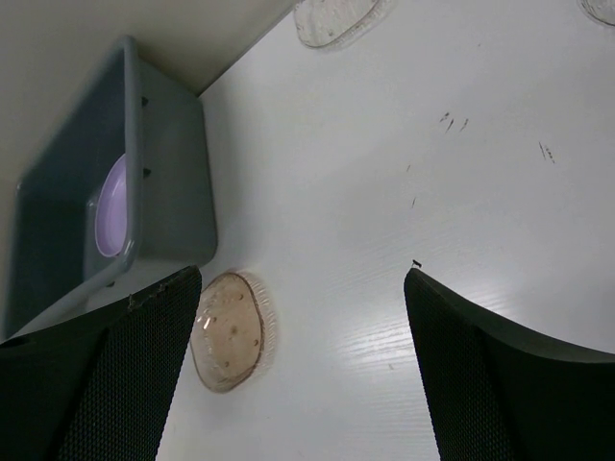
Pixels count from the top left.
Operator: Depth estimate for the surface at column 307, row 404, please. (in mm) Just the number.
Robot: 406
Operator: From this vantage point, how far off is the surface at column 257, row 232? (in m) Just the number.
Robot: 0.505
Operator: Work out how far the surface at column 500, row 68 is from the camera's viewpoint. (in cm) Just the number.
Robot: 33.9
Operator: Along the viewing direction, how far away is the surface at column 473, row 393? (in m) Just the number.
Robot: 0.085
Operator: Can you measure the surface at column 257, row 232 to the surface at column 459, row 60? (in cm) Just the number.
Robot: 31.1
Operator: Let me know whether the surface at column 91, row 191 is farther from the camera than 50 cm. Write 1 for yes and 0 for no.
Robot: 1
